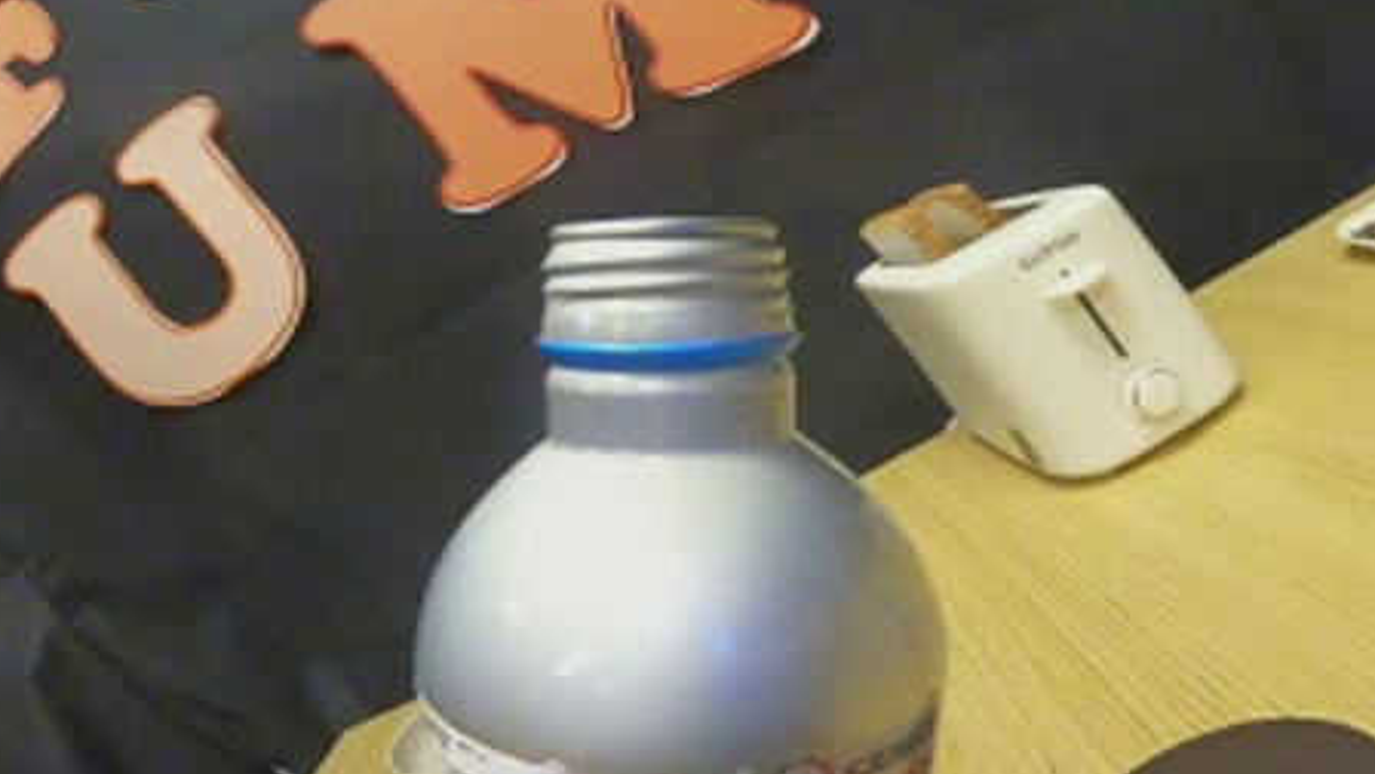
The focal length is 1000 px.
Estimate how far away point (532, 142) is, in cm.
77.8
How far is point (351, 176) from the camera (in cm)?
80.7
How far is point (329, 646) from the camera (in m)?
1.020
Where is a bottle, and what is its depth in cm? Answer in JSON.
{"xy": [682, 677], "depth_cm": 9.3}
